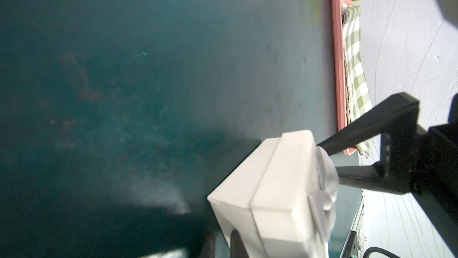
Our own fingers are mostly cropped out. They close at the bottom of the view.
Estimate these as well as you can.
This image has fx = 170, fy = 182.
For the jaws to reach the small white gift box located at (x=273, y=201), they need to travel 2.2 cm to the right, 3.4 cm up and 0.5 cm back.
